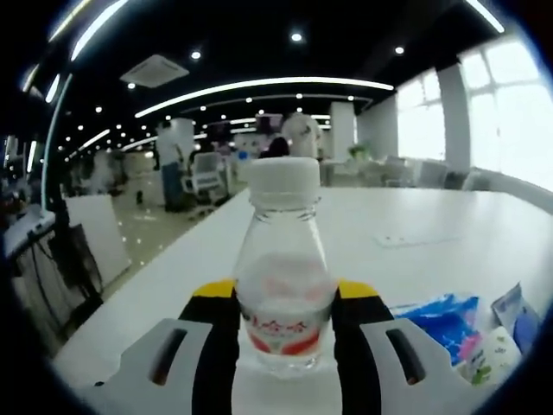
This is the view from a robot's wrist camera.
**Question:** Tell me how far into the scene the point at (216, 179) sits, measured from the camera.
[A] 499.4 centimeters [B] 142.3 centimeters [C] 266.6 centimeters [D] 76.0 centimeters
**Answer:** [C] 266.6 centimeters

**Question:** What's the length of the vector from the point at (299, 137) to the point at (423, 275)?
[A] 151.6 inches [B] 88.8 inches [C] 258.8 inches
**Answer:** [B] 88.8 inches

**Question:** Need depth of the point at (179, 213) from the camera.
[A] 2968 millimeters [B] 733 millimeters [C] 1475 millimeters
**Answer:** [A] 2968 millimeters

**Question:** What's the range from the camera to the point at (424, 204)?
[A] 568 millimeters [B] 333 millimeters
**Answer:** [A] 568 millimeters

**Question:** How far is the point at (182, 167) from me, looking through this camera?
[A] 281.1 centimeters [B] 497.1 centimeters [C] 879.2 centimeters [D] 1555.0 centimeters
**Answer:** [A] 281.1 centimeters

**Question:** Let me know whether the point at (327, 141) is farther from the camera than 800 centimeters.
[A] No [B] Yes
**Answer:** [A] No

